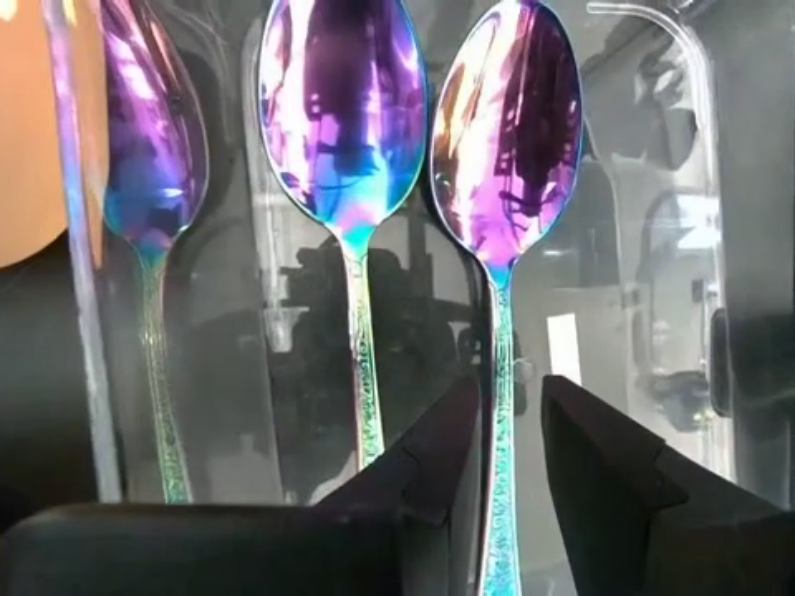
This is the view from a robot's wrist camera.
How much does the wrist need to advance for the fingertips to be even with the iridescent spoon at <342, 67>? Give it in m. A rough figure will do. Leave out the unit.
0.04
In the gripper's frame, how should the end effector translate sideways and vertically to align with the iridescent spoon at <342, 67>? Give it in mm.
38 to the left, 65 up
